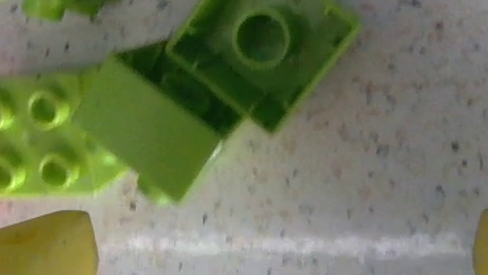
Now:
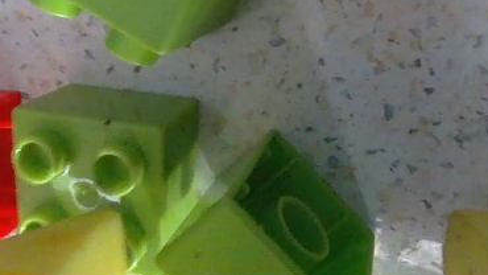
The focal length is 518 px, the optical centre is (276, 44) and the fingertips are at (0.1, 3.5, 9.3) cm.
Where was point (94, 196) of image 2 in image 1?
[37, 135]
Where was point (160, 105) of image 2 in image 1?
[81, 65]
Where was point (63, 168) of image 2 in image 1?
[11, 117]
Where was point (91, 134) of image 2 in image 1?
[27, 87]
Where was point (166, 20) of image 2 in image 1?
out of view
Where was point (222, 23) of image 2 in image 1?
out of view
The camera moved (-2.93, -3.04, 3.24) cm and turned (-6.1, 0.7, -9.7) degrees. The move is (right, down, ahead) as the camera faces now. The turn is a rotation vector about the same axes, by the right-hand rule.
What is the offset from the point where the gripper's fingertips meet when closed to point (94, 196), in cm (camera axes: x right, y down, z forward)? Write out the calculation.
In image 1: (37, 135)
Lens distortion: small
Without the rotation = (37, 135) rotated by (6.1, -0.7, 9.7) degrees = (24, 38)
Shift in y = 38 − 196 = -158 px
Pixels from centre = 38 − 44 = -6 px
Depth = (focal length × move down − pixels from centre × move ahead) ÷ shift = (518 × (-3.04) − (-6) × 3.24) ÷ (-158) = (-1574.72 − (-19.44)) ÷ (-158) = -1555.28 ÷ (-158) = 9.8 cm
Right of the camera = (x − centre x) × depth ÷ focal length = (94 − 276) × 9.8 ÷ 518 = -3.4 cm
Down from the camera = (y − centre y) × depth ÷ focal length = (196 − 44) × 9.8 ÷ 518 = 2.9 cm
Offset = (right, down, depth) − fingertips = (-3.4, 2.9, 9.8) − (0.1, 3.5, 9.3) = (-3.5, -0.6, 0.5) cm
Between the fingers? maybe
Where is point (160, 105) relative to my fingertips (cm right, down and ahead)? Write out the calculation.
In image 1: (81, 65)
Lens distortion: small
Without the rotation = (81, 65) rotated by (6.1, -0.7, 9.7) degrees = (77, -24)
Shift in y = -24 − 105 = -129 px
Pixels from centre = -24 − 44 = -68 px
Depth = (focal length × move down − pixels from centre × move ahead) ÷ shift = (518 × (-3.04) − (-68) × 3.24) ÷ (-129) = (-1574.72 − (-220.32)) ÷ (-129) = -1354.4 ÷ (-129) = 10.5 cm
Right of the camera = (x − centre x) × depth ÷ focal length = (160 − 276) × 10.5 ÷ 518 = -2.4 cm
Down from the camera = (y − centre y) × depth ÷ focal length = (105 − 44) × 10.5 ÷ 518 = 1.2 cm
Offset = (right, down, depth) − fingertips = (-2.4, 1.2, 10.5) − (0.1, 3.5, 9.3) = (-2.5, -2.3, 1.2) cm
Between the fingers? no
